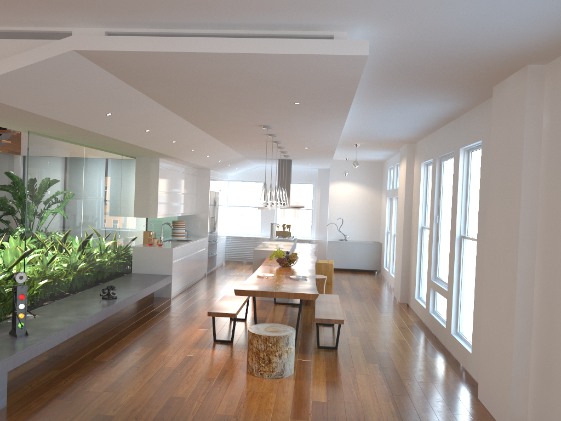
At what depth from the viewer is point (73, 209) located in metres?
5.99

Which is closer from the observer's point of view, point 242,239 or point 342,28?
point 342,28

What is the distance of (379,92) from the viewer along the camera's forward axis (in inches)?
180

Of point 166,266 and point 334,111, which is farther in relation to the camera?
point 166,266

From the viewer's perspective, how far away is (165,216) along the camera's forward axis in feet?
27.5

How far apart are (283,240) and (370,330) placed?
3.87 m

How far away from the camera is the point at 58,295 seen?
18.8ft

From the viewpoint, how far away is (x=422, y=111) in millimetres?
5365

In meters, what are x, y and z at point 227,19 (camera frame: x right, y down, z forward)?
(-0.31, -1.13, 2.86)

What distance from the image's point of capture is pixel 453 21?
2754 millimetres

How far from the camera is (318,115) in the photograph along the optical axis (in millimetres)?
4916

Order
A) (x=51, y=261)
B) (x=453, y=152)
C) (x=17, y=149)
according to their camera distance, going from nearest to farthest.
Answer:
(x=51, y=261)
(x=453, y=152)
(x=17, y=149)

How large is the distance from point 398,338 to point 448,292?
2.83ft

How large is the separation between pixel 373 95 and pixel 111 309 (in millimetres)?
3732

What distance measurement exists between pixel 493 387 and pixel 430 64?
2.59 meters

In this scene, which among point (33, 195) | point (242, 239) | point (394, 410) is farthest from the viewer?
point (242, 239)

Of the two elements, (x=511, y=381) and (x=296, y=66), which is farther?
(x=511, y=381)

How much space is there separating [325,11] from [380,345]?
13.7 feet

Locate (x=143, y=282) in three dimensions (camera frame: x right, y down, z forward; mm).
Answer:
(-2019, 1056, 7178)

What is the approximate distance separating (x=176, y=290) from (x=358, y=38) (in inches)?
240

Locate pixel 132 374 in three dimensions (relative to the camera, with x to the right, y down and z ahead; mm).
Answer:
(-1357, 1509, 4467)

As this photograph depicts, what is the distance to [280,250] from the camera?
699 centimetres

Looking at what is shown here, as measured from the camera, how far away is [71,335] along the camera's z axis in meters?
4.68
